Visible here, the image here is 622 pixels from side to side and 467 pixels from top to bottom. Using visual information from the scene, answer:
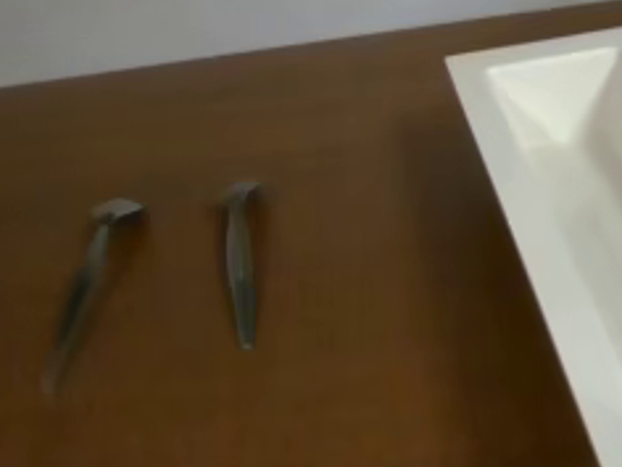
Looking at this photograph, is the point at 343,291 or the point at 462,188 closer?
the point at 343,291

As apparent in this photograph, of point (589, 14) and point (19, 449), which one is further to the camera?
point (589, 14)

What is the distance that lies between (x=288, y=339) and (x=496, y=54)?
19.1cm

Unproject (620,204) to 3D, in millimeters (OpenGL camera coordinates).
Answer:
(147, 14, -396)

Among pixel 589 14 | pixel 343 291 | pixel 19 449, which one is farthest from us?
pixel 589 14

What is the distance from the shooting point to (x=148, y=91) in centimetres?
60.7

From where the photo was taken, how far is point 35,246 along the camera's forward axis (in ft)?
1.543

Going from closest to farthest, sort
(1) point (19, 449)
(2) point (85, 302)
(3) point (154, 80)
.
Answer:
(1) point (19, 449) → (2) point (85, 302) → (3) point (154, 80)

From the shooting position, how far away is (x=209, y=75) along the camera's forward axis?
0.609 meters

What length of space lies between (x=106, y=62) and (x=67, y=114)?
66 mm

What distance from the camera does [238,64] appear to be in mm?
612

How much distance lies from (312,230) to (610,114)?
6.51 inches

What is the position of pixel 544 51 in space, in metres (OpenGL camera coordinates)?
(0.122, 0.095, -0.434)

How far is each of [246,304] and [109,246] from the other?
0.100m

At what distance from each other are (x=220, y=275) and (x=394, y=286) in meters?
0.086

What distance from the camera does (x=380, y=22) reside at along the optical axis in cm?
61.1

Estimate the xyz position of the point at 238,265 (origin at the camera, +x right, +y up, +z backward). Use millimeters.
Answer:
(-34, -14, -418)

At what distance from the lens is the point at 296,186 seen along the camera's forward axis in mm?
469

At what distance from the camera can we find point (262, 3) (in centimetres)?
60.8

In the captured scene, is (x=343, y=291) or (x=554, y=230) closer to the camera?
(x=554, y=230)

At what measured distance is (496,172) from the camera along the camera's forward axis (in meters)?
0.355

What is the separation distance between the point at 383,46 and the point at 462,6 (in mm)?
67

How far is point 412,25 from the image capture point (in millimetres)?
610
